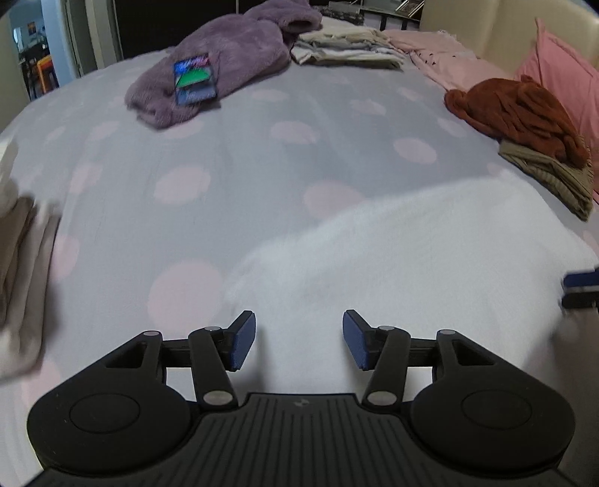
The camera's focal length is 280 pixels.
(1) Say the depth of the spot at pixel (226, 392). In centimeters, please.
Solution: 6.2
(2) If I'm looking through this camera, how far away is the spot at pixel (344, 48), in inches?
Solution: 22.9
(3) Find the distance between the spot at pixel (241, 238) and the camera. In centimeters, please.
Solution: 25.9
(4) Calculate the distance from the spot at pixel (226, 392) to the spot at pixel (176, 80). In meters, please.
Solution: 0.543
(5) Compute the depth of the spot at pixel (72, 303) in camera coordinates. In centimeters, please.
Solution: 19.8
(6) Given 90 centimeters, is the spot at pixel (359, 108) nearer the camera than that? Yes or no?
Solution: yes
